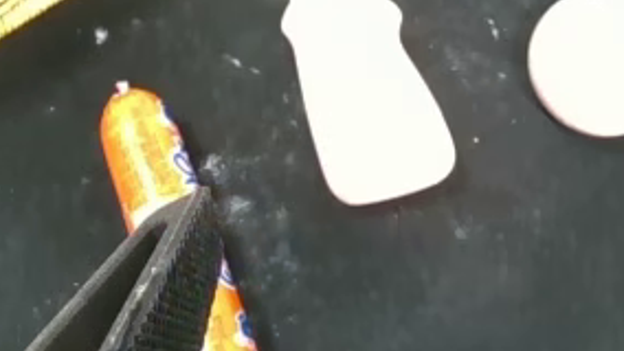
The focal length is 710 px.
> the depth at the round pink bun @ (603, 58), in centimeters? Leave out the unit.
30.6
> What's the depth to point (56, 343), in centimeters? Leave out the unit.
8.6
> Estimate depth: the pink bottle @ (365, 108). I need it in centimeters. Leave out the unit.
29.0
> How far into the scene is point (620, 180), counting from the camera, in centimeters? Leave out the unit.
31.5
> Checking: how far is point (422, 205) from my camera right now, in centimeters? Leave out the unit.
30.2
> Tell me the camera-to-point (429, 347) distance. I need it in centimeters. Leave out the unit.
27.8
